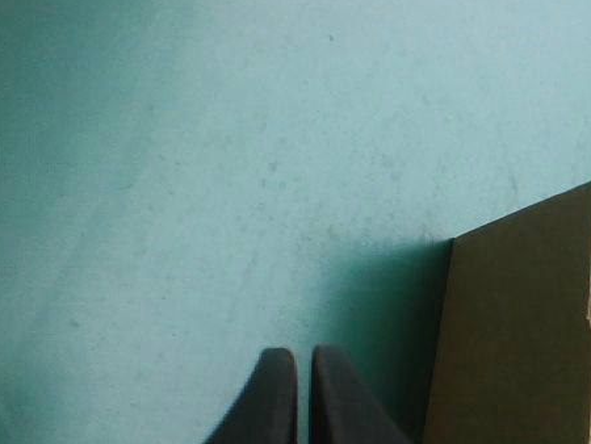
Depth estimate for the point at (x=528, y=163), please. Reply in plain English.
42.1 cm, roughly.
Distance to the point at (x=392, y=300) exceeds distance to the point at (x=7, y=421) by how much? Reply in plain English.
The point at (x=392, y=300) is farther by 10.1 cm.
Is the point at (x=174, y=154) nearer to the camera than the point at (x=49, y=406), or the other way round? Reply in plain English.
Closer: the point at (x=49, y=406)
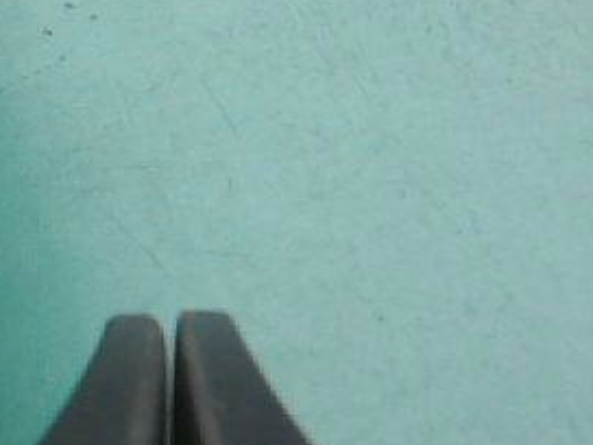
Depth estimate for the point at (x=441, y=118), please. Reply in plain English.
36.0 cm, roughly.
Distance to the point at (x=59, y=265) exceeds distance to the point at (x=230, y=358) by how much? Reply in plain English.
The point at (x=59, y=265) is farther by 22.5 cm.
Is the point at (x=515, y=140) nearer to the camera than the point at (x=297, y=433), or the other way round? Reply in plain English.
Closer: the point at (x=297, y=433)
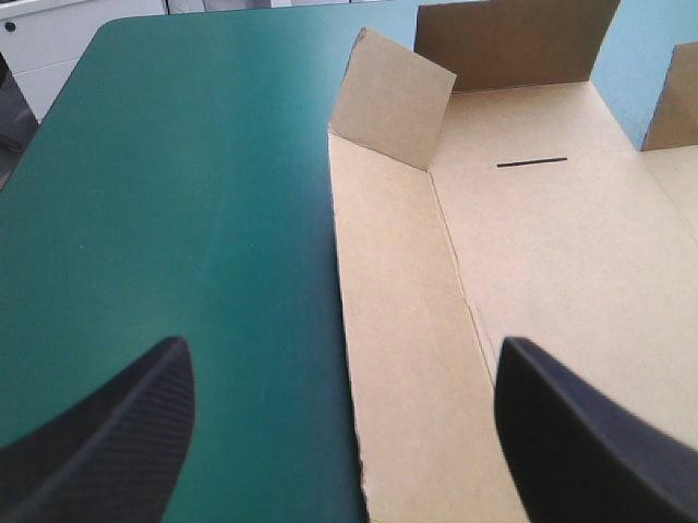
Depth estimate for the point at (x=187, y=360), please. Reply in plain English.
11.4 cm, roughly.
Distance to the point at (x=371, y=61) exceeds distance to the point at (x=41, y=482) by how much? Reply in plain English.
The point at (x=371, y=61) is farther by 34.7 cm.
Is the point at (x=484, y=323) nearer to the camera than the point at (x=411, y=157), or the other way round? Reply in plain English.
Closer: the point at (x=484, y=323)
